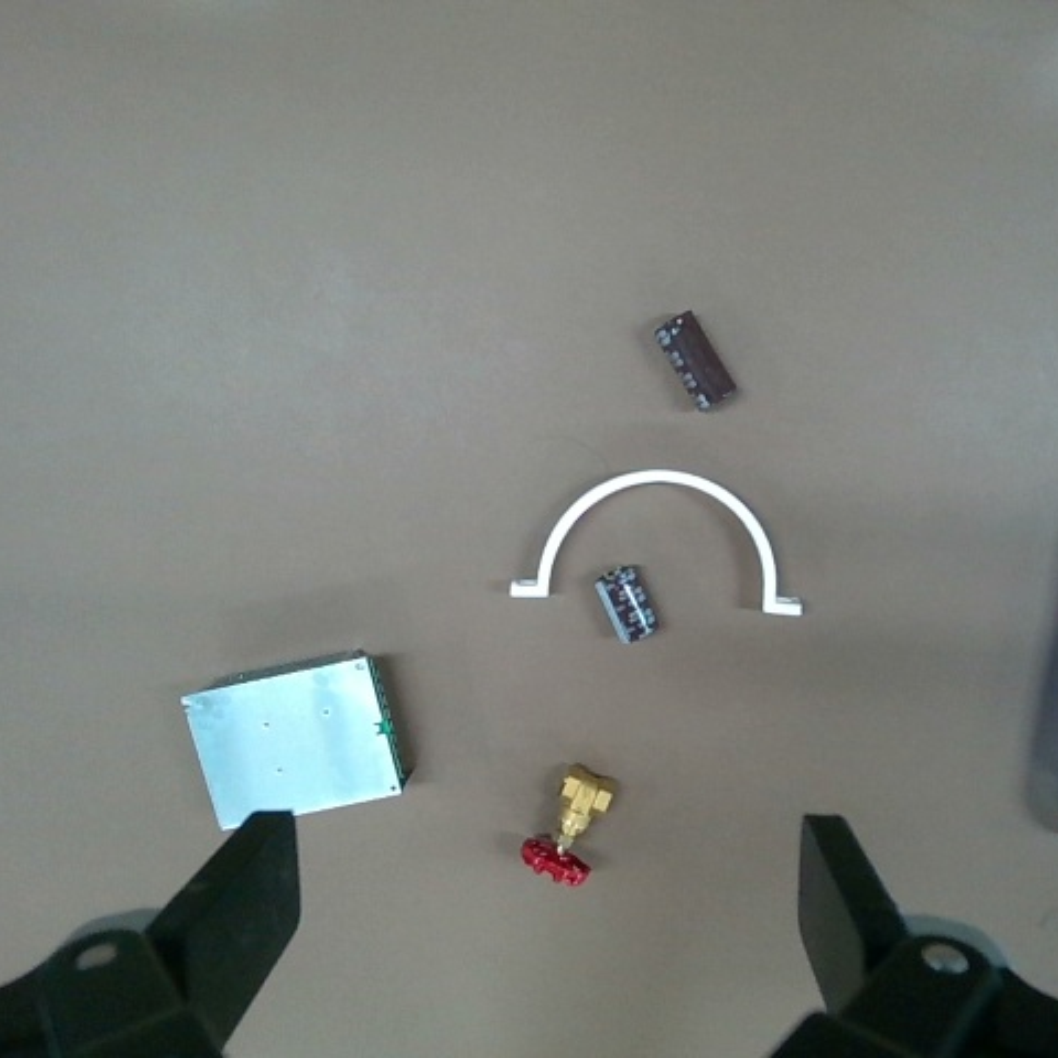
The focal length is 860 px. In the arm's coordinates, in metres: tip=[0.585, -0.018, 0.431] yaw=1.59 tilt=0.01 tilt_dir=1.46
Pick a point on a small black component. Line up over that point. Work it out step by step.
Small black component: at (695, 362)
Spot straight below the gripper: (581, 571)
Offset right in the image ≈ 0.079 m
Offset up in the image ≈ 0.140 m
Image right, in the arm's axes = (cos(yaw), sin(yaw)) = (cos(1.59), sin(1.59)) = (-0.019, 1.000)
Image up, in the arm's axes = (-sin(yaw), cos(yaw)) = (-1.000, -0.019)
Move = offset right × image right + offset up × image up = 0.079 × (-0.019, 1.000) + 0.140 × (-1.000, -0.019) = (-0.142, 0.076) m
New position = tip + move = (0.585, -0.018) + (-0.142, 0.076) = (0.443, 0.058) m
Length of the move = √((-0.142)² + 0.076²) = 0.161 m
Lined up already (within 0.02 m)? 0.161 ≥ 0.02, so no
